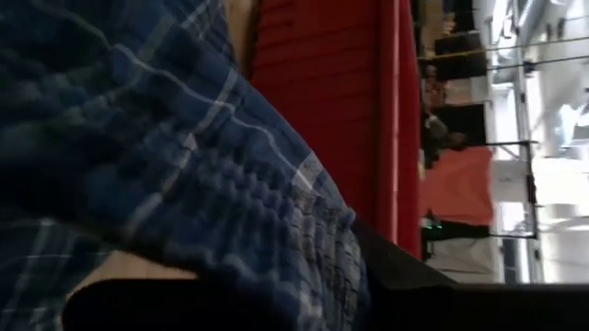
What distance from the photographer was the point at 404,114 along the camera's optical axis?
0.70 metres

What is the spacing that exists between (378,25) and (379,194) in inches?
7.62

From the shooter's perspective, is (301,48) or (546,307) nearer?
(546,307)

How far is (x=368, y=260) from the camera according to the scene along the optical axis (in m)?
0.07

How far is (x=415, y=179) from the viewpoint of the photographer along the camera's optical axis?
66.6cm

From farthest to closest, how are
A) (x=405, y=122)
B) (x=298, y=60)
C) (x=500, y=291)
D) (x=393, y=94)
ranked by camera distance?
1. (x=405, y=122)
2. (x=298, y=60)
3. (x=393, y=94)
4. (x=500, y=291)

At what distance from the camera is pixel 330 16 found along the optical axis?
37.6cm

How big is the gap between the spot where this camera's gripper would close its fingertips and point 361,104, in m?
0.24

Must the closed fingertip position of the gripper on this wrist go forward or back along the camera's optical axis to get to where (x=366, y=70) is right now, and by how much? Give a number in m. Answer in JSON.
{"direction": "forward", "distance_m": 0.223}

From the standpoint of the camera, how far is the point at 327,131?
338 millimetres

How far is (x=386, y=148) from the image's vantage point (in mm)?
296

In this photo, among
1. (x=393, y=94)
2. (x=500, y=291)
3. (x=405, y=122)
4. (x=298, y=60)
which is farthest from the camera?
(x=405, y=122)

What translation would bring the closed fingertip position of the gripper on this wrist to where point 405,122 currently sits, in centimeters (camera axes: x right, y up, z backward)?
(24.4, 12.2, -59.2)

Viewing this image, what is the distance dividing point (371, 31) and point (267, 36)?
154 millimetres

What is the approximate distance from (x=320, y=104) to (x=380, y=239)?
288 millimetres

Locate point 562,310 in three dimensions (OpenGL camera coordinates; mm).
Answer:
(31, -17, -35)

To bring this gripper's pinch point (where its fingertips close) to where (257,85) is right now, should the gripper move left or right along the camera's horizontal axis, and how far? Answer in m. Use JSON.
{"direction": "left", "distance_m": 0.065}

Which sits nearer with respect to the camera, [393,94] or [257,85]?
[393,94]

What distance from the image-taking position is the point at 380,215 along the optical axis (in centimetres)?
28.4

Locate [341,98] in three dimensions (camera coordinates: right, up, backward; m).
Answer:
(0.051, 0.077, -0.339)

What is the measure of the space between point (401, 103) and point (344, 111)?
0.44 metres

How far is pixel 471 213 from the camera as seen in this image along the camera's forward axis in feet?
8.40

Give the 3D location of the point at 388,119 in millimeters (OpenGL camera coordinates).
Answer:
(93, 47, -302)

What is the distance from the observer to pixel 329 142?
1.096ft

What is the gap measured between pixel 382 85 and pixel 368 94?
18 mm

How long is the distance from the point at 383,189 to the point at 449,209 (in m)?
2.66

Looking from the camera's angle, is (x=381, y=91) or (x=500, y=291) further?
(x=381, y=91)
